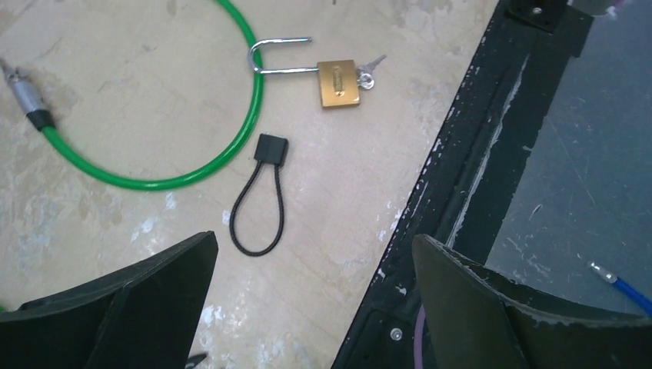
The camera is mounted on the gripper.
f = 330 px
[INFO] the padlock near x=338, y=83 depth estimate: 394 mm
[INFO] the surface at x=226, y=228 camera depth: 378 mm
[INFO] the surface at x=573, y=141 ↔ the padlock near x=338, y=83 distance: 302 mm
